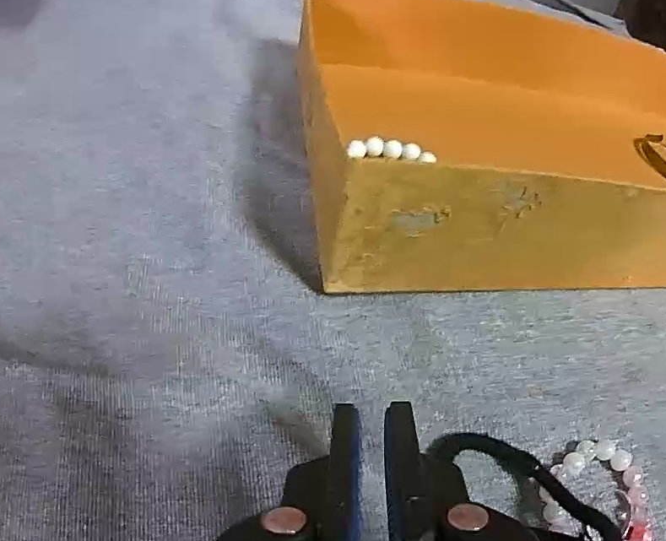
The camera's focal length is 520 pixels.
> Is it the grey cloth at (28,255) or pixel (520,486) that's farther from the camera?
the grey cloth at (28,255)
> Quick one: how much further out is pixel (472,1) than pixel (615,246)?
4.1 inches
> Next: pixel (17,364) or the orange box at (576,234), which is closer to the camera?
pixel (17,364)
